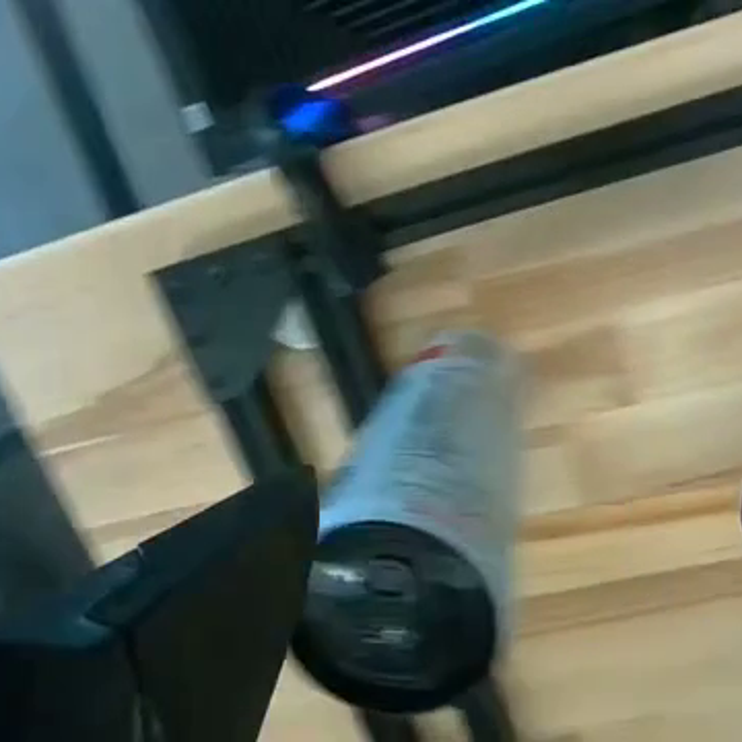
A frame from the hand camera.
The side of the gripper that the can at pixel (x=400, y=637) is on is the left.
The fingertips would draw even with the can at pixel (x=400, y=637) after a forward move of 1 in.
The gripper, to aim squarely at the can at pixel (x=400, y=637), must move in the image down.
